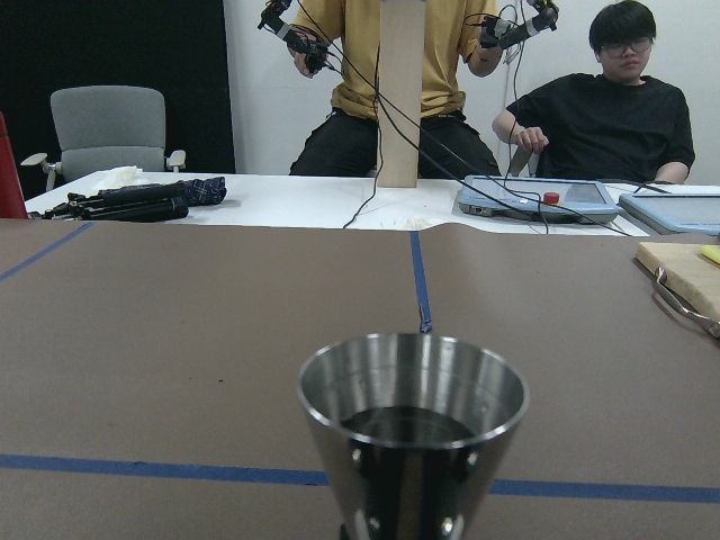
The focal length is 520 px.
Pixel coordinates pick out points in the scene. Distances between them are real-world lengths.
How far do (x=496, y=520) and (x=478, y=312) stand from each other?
21.6cm

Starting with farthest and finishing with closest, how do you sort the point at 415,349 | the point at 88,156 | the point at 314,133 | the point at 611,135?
the point at 88,156 → the point at 611,135 → the point at 314,133 → the point at 415,349

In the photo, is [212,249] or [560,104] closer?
[212,249]

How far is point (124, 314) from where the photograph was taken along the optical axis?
438 mm

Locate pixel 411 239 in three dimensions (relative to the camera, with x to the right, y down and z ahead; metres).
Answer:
(0.059, -0.040, 0.613)

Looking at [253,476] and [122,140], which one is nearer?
[253,476]

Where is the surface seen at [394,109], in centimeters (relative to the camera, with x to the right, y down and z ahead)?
(7.4, -36.0, 115.4)

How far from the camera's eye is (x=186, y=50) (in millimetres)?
2163

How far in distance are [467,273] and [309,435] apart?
0.272 meters

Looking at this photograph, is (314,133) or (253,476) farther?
(314,133)

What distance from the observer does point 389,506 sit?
0.168 meters

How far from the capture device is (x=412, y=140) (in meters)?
1.183

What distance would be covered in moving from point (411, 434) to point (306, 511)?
0.291ft

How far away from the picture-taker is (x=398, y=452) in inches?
6.11

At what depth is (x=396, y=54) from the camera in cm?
111.3

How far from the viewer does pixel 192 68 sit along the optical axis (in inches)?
86.22

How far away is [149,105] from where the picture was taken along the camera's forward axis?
7.140 ft

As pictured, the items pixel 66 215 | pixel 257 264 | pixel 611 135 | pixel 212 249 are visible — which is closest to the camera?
pixel 257 264

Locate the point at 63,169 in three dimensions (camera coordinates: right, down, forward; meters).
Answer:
(-1.212, -0.423, 2.131)

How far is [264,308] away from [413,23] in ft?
2.831

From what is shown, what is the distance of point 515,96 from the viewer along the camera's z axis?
2351 mm

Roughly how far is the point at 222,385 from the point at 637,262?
44.2cm

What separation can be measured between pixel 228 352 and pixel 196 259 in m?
0.192
